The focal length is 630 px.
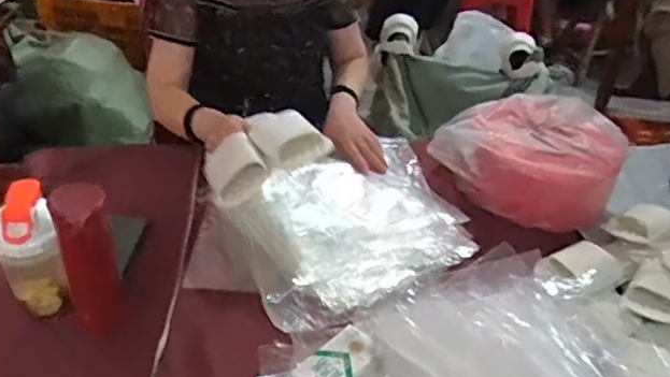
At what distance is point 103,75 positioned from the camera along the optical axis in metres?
1.895

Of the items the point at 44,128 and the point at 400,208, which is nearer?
the point at 400,208

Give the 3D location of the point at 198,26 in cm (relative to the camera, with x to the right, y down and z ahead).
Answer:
(-25.2, -30.0, 116.5)

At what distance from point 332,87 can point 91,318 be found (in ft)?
2.253

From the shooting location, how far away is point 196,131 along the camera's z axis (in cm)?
106.5

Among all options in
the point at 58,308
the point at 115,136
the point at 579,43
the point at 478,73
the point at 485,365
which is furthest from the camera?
the point at 579,43

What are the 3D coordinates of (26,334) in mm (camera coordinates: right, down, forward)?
(-407, 193, 837)

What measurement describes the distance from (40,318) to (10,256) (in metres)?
0.122

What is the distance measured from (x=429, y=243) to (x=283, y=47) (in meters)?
0.491

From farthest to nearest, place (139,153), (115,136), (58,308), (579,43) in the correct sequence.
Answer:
(579,43), (115,136), (139,153), (58,308)

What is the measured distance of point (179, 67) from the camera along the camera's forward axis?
1181mm

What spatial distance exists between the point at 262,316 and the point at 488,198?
45.1 centimetres

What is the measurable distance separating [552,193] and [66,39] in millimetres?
1505

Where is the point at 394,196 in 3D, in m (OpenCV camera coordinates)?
(0.104, 0.013, 1.108)

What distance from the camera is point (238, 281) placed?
0.920 meters

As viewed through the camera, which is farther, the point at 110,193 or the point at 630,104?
the point at 630,104

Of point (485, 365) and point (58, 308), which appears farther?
point (58, 308)

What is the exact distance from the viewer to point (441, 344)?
76.9 centimetres

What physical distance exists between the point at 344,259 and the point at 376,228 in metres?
0.090

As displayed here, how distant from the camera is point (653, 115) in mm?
1652

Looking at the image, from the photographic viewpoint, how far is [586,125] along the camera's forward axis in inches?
42.05

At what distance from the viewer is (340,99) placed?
1.230m

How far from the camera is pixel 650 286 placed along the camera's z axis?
92.0 cm
